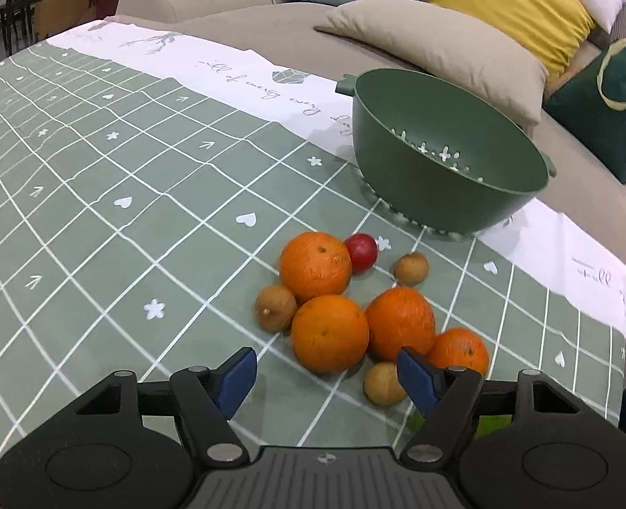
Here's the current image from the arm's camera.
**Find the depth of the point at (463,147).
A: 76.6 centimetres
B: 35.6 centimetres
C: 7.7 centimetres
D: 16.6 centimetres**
B

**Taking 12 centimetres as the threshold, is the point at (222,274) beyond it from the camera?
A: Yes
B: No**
A

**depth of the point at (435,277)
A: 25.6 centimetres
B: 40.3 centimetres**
A

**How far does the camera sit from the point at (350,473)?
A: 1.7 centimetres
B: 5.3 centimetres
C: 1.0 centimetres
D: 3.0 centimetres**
B

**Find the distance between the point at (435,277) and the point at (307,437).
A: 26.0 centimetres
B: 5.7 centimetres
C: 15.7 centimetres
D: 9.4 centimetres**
C

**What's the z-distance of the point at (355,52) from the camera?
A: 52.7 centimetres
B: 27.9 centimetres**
A

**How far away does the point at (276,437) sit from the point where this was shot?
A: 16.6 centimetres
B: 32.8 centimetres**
A

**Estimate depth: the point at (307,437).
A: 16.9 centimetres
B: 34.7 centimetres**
A

